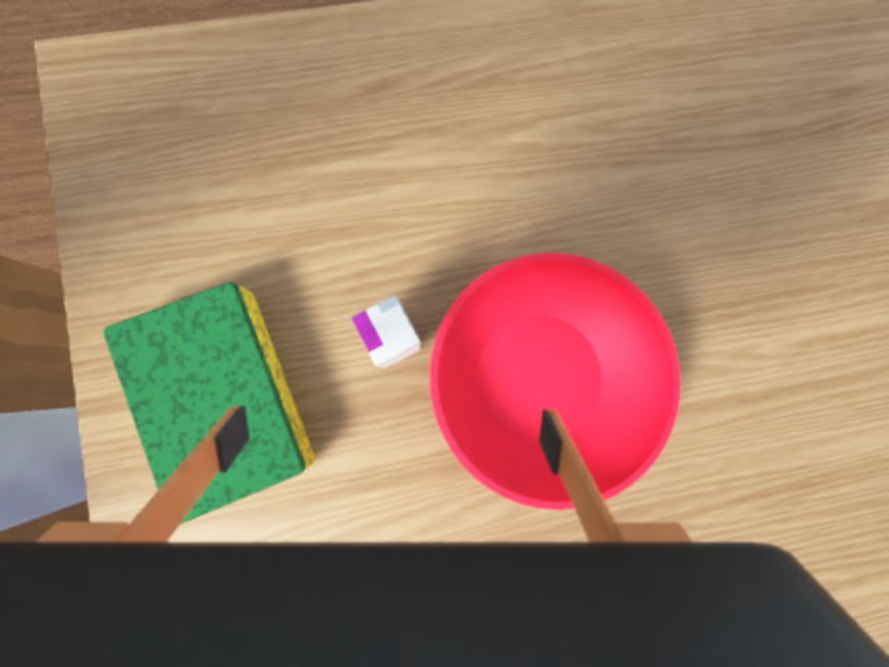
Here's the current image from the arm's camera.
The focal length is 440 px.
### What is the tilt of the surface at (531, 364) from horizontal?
0°

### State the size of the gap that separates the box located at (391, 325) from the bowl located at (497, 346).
0.6 centimeters

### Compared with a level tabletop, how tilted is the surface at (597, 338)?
34°

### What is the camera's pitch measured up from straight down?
7°

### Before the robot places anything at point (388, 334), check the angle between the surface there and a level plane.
0°

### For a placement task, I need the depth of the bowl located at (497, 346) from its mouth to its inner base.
3.0 centimeters

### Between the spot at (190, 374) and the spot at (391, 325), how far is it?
9.9 centimeters

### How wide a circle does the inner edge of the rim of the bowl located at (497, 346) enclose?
11.3 centimeters

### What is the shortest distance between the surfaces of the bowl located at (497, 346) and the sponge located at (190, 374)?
6.5 centimeters

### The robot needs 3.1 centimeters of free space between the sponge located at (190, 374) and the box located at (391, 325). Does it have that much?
yes

